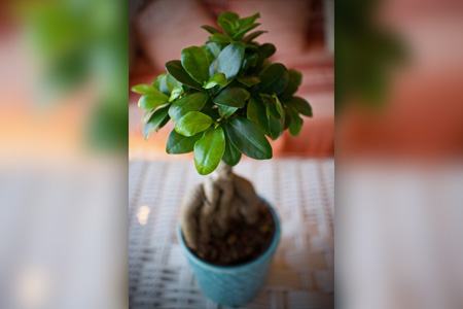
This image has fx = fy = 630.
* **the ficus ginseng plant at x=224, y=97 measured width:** 17 centimeters
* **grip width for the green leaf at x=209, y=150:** 3 centimeters
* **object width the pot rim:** 12 centimeters
